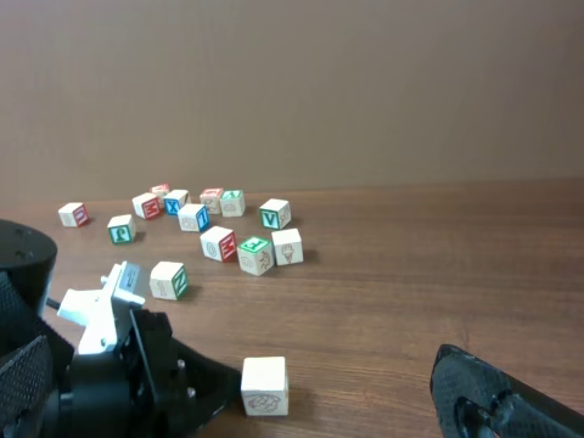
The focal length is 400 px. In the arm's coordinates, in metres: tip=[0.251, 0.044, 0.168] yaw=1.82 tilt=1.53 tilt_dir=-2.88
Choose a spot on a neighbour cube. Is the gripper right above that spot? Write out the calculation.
Neighbour cube: at (217, 239)
Spot straight below the gripper: below the picture
Gap right in the picture ≈ -0.055 m
Gap up in the picture ≈ 0.338 m
Picture right, in the arm's axes = (cos(yaw), sin(yaw)) = (cos(1.82), sin(1.82)) = (-0.247, 0.969)
Picture up, in the arm's axes = (-sin(yaw), cos(yaw)) = (-0.969, -0.247)
Move = gap right × picture right + gap up × picture up = -0.055 × (-0.247, 0.969) + 0.338 × (-0.969, -0.247) = (-0.314, -0.137) m
Goal = tip + move = (0.251, 0.044) + (-0.314, -0.137) = (-0.063, -0.093) m
Distance to move = √((-0.314)² + (-0.137)²) = 0.343 m
Lined up (within 0.02 m)? 0.343 ≥ 0.02, so no
